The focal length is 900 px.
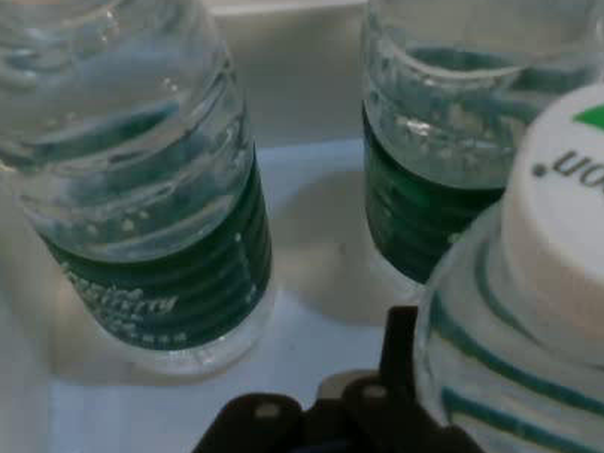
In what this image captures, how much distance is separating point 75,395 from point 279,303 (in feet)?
0.24

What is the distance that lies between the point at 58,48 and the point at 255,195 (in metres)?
0.08

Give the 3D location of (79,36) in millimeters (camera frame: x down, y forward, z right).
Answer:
(-35, 170, -41)

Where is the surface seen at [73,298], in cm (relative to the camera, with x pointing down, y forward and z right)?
(2.5, 32.3, -7.9)

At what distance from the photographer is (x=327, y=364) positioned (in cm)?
30.7

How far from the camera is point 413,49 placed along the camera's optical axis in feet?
0.64

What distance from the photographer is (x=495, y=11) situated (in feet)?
0.59

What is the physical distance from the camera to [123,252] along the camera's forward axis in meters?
0.22

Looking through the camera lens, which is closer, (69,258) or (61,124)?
(61,124)

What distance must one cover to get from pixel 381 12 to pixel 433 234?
72mm

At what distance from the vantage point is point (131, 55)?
177 millimetres

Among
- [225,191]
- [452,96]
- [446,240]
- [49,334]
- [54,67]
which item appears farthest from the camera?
[49,334]

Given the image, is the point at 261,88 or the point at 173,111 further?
the point at 261,88

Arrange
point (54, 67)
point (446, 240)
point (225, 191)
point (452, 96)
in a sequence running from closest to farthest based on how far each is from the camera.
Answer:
point (54, 67)
point (452, 96)
point (225, 191)
point (446, 240)

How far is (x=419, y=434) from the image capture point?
11.9cm

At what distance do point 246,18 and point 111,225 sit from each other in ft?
0.34

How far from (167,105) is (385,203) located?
8.6 cm

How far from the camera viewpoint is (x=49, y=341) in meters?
0.31

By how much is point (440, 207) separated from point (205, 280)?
0.215 feet

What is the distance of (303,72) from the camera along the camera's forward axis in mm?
309

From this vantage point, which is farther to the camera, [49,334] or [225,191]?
[49,334]

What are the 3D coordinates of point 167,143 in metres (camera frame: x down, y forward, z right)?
(-0.018, 0.194, -0.028)

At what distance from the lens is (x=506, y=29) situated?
7.23 inches
